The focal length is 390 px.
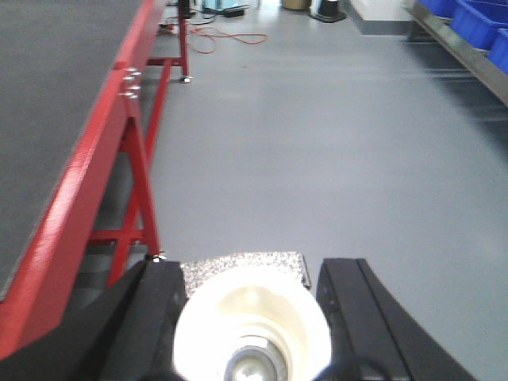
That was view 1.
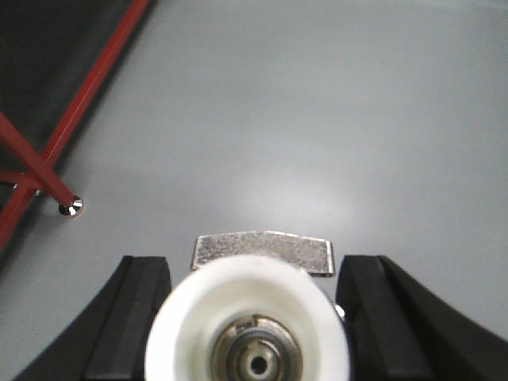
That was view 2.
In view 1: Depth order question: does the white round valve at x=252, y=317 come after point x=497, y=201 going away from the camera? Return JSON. {"result": false}
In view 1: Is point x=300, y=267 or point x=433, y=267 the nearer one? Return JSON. {"result": "point x=300, y=267"}
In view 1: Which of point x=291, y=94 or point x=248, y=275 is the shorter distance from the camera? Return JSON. {"result": "point x=248, y=275"}
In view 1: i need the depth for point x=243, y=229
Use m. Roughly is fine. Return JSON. {"result_m": 1.5}
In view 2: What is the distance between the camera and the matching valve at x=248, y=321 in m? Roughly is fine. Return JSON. {"result_m": 0.2}
